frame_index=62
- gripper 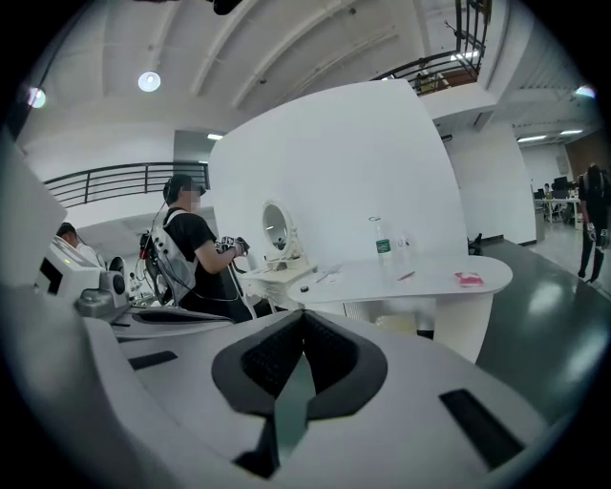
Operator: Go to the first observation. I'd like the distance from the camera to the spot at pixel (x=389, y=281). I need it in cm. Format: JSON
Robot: {"estimate_cm": 60.6}
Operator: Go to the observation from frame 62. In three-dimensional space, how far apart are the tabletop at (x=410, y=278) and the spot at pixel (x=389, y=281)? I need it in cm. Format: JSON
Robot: {"estimate_cm": 9.3}
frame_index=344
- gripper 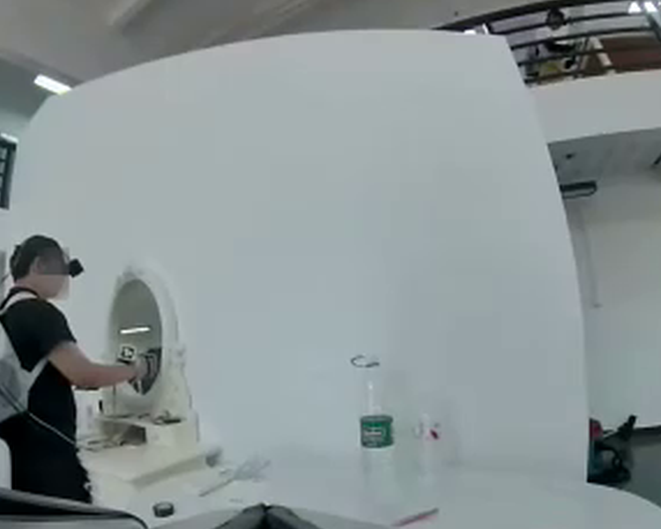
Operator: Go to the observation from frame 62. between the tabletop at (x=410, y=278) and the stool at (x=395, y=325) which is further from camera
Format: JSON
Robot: {"estimate": "stool"}
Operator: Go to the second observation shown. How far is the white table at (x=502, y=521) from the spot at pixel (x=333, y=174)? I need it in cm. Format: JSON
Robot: {"estimate_cm": 85.6}
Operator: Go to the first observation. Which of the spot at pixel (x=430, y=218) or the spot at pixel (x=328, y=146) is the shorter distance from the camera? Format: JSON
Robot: {"estimate": "spot at pixel (x=430, y=218)"}
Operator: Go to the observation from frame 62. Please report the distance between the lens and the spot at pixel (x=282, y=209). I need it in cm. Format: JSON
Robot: {"estimate_cm": 145.4}
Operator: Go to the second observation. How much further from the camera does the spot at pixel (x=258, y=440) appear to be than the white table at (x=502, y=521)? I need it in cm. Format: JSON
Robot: {"estimate_cm": 39.1}
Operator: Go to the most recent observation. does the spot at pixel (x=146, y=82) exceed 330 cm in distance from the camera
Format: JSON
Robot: {"estimate": false}
